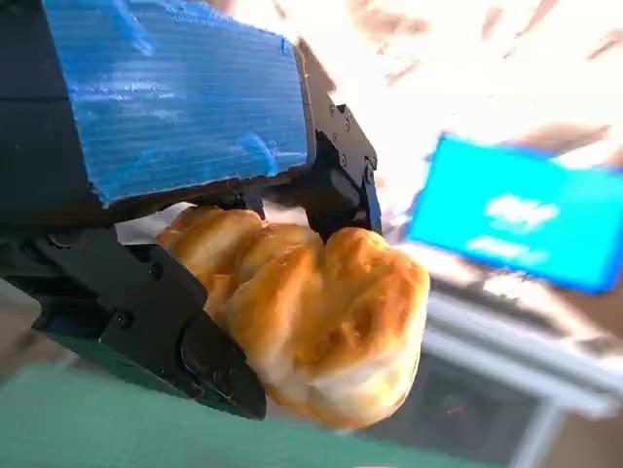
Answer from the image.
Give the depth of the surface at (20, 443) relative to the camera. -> 28.9 cm
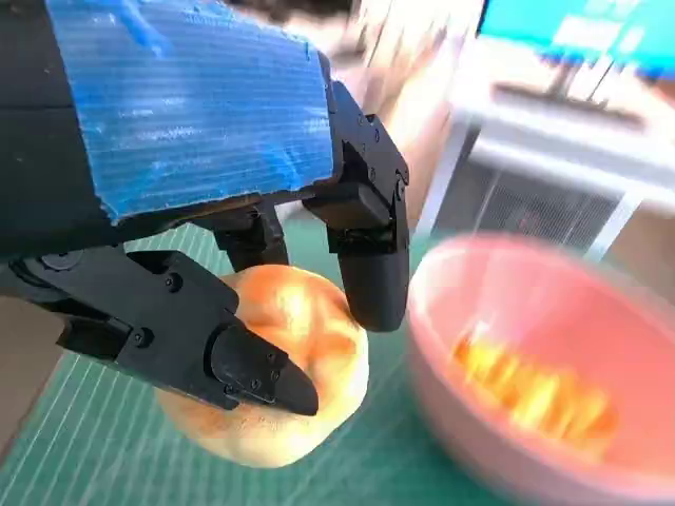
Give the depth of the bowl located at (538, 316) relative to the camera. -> 33.5 cm
